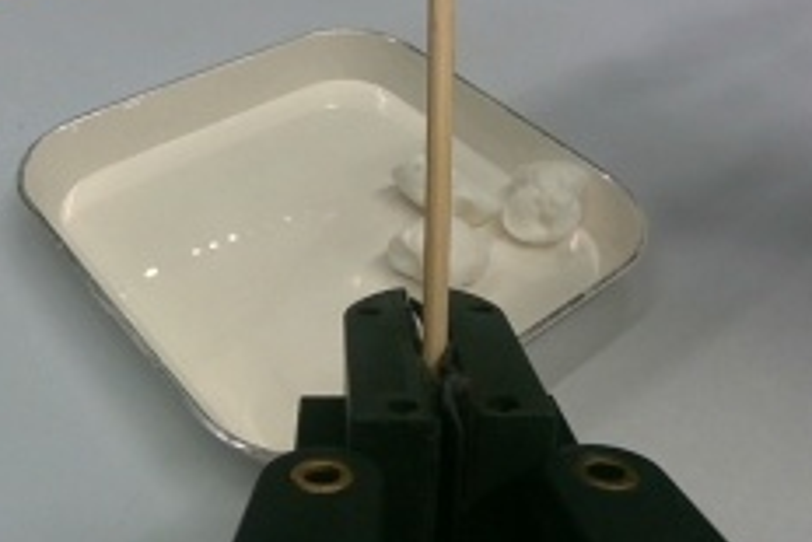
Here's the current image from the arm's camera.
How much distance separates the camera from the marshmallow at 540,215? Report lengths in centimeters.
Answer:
23.5
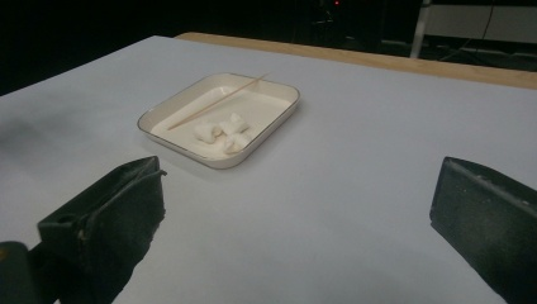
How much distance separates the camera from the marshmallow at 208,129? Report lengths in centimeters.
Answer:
29.6
